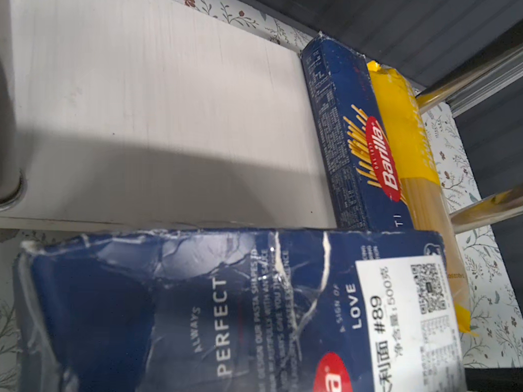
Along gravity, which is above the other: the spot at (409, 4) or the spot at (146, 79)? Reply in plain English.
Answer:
It's the spot at (409, 4).
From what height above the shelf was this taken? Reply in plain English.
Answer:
It's 0.20 m up.
